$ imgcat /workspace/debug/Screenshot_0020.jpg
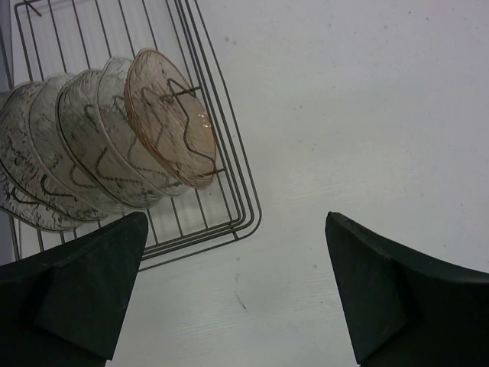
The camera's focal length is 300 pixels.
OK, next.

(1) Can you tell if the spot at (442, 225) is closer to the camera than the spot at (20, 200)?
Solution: Nope
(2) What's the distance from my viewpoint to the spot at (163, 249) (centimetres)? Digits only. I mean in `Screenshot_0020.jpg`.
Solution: 35.7
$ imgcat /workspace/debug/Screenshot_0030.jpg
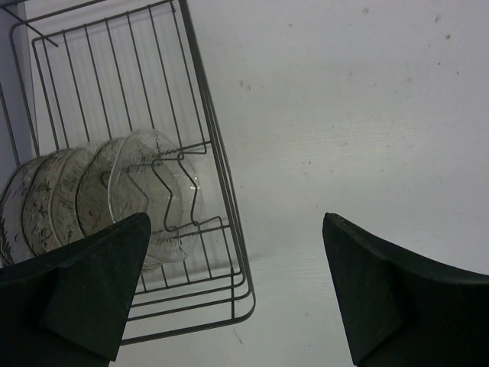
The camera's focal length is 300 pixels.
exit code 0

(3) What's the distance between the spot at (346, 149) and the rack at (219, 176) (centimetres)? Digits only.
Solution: 16.9
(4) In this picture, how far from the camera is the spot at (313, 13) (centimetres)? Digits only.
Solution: 39.0
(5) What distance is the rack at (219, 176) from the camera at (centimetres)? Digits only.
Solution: 39.9
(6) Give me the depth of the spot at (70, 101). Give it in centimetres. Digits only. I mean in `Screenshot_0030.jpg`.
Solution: 41.7
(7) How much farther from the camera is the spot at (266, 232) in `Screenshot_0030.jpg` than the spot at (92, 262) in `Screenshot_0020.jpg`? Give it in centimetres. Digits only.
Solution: 29.7
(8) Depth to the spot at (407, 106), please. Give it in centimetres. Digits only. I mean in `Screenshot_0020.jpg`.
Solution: 38.1
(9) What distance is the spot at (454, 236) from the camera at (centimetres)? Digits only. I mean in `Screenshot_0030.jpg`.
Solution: 37.5
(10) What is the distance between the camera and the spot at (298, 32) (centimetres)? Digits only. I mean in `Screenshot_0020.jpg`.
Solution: 40.2
